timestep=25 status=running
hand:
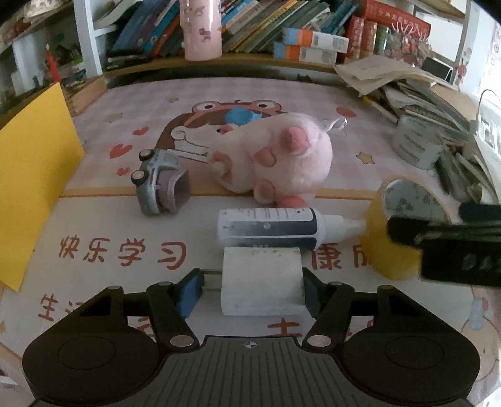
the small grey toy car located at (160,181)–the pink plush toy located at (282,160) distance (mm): 97
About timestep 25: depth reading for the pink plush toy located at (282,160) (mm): 168
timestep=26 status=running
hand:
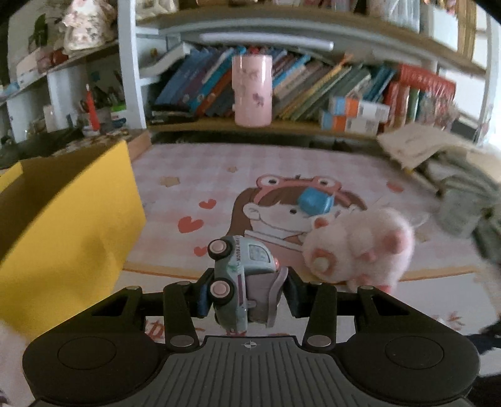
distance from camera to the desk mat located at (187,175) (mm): 393
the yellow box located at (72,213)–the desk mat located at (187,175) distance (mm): 257
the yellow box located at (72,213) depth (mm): 148
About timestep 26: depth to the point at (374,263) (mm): 177
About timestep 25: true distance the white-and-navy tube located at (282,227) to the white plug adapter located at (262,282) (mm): 43
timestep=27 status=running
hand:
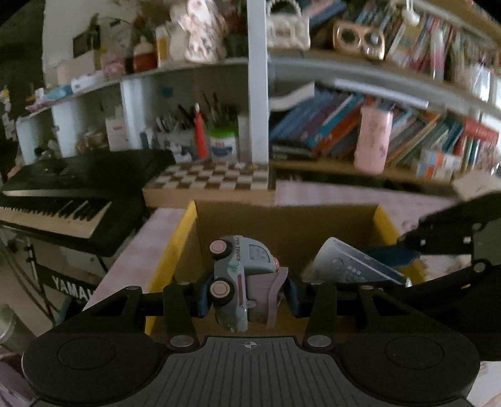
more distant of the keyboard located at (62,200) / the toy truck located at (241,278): keyboard
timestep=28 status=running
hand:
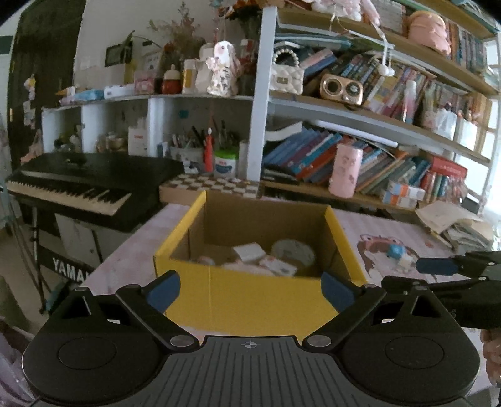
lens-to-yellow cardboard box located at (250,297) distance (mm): 244
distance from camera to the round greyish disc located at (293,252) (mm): 431
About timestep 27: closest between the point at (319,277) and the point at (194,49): point at (319,277)
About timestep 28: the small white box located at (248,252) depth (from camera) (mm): 414
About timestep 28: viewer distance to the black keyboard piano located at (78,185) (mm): 630
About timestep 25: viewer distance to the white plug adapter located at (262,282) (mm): 130
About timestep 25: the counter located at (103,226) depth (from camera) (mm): 190
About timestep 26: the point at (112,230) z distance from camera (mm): 209
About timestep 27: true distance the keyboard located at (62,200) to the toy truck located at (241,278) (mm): 639
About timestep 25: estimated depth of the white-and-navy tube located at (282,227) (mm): 157
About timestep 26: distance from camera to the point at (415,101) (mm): 485
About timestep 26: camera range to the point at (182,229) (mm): 283
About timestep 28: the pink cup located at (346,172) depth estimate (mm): 674
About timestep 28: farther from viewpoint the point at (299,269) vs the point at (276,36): point at (276,36)
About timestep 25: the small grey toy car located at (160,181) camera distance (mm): 177
